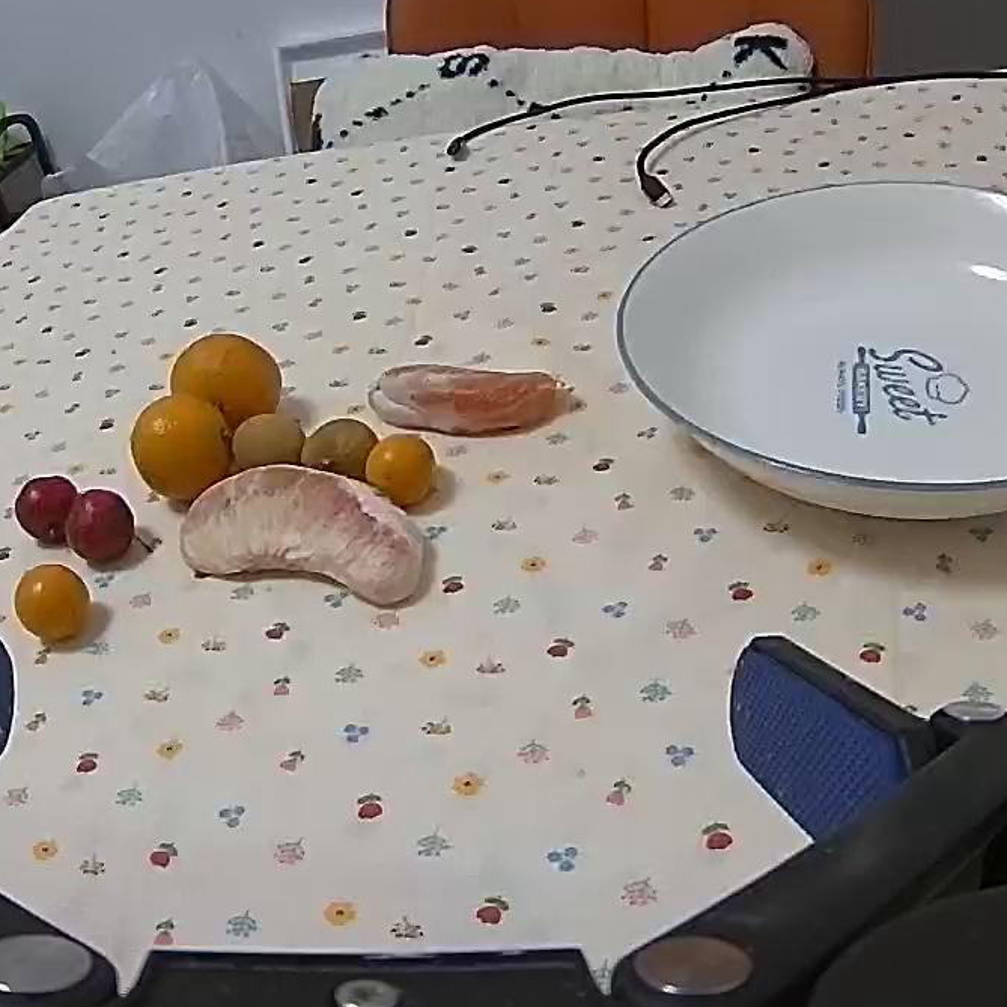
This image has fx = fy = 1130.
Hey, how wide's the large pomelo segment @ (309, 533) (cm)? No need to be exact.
About 4 cm, judging by the image.
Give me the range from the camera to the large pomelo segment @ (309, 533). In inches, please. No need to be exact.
Looks like 14 in.
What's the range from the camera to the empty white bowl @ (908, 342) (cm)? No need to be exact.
It's roughly 39 cm from the lens.
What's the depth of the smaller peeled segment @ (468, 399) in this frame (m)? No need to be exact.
0.41 m or so.
